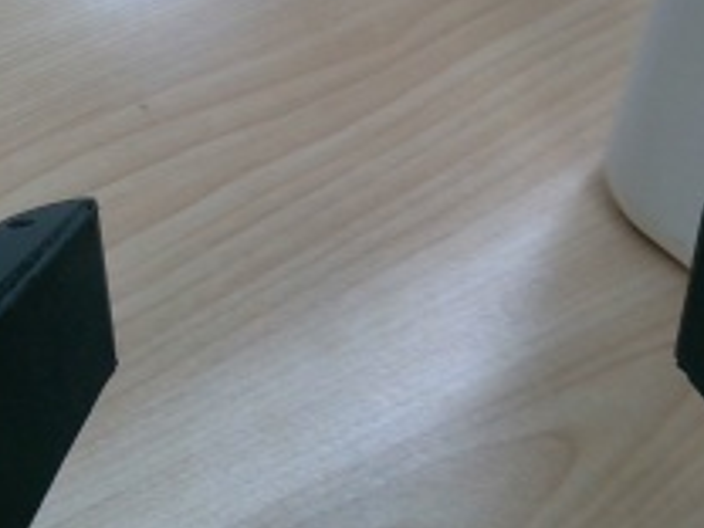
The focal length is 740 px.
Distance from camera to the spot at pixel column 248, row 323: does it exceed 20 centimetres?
no
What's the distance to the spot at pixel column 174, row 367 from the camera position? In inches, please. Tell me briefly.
The spot at pixel column 174, row 367 sits 6.5 inches from the camera.
